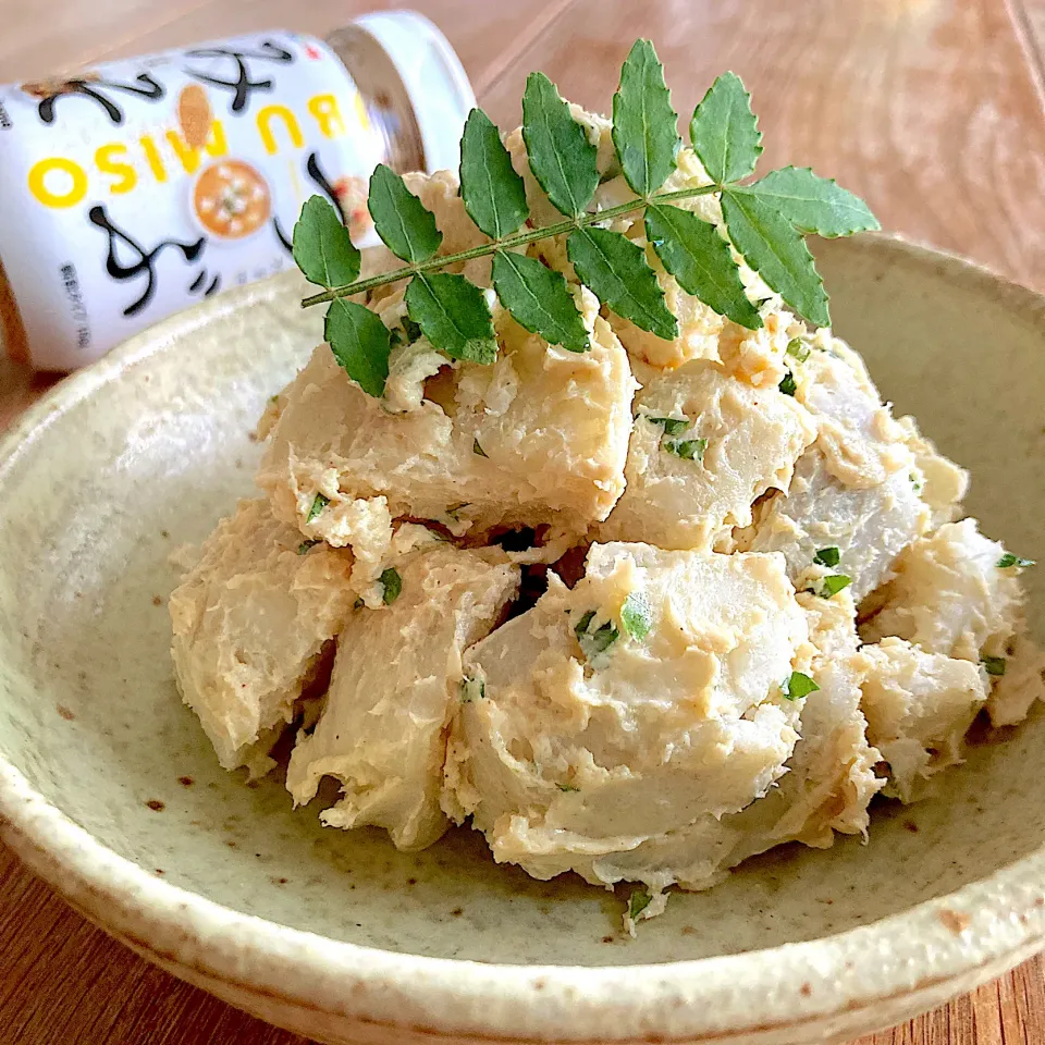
From the camera's point of view, which is nearer: the white plastic lid or the leaf stem? -> the leaf stem
The kinome leaf sprig width (cm)? -> 3.4 centimeters
Please check if the potato salad mound's width goes beyond 26 centimeters. -> no
Depth to the kinome leaf sprig, please. (Unit: cm) -> 19.7 centimeters
Tell me the distance between the potato salad mound at 601,586 and the leaf stem at 507,243. (Unit: cm) -> 4.4 centimeters
